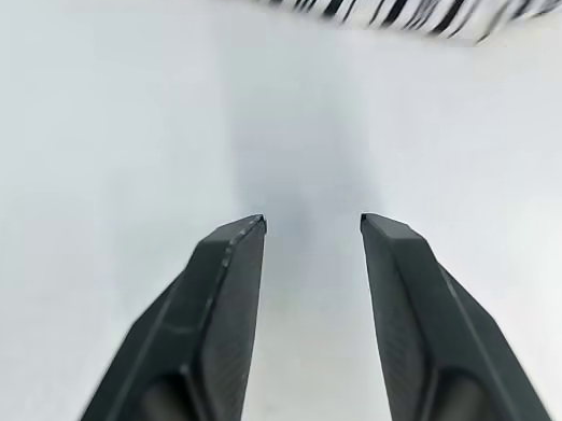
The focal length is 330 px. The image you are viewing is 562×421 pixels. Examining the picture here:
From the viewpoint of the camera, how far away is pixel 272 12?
0.131 m

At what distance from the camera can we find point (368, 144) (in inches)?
4.84

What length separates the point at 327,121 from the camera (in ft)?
0.407

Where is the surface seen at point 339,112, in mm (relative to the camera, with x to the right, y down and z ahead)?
(23, -38, 125)

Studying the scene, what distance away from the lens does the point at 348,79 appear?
0.422ft

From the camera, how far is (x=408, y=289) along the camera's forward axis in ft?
0.194

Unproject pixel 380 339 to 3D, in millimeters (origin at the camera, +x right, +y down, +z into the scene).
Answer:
(22, 28, 69)

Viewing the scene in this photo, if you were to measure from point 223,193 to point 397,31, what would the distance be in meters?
0.097

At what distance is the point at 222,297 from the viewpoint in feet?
0.207

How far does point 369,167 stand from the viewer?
120 mm

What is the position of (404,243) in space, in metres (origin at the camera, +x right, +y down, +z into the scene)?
(0.027, 0.007, 0.069)

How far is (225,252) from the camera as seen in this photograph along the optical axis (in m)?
0.069

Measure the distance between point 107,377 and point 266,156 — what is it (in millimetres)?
82

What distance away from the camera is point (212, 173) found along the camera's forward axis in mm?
116
